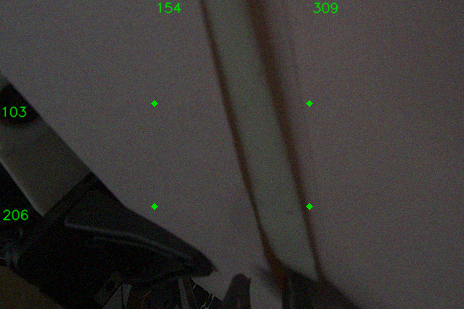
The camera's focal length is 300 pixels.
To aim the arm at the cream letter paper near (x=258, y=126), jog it 0.1 inches left and 2.3 inches up.
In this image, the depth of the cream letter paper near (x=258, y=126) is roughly 2.4 inches.
